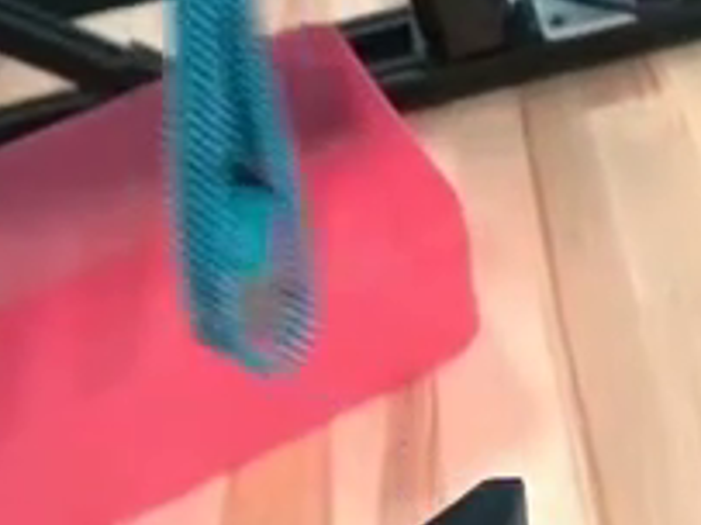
Question: Work out which of pixel (478, 53) and pixel (350, 398) is closer to the camera.
Answer: pixel (350, 398)

Question: Guess how far pixel (333, 164) is from the lens. Use millimeters. Digits only.
Answer: 571

Question: Distance of pixel (588, 77) from the lens? Use millimeters. Digits only.
Answer: 574

Question: Give me the depth of pixel (391, 32). Use millimeters. Digits only.
Answer: 625

Question: If you measured straight from pixel (588, 77) to pixel (350, 398) with a ruler, what would you get? Use millimeters. Digits only.
Answer: 224

Question: For the log: distance between pixel (391, 32) and pixel (471, 150)? Use millimeters. Digits only.
Answer: 100

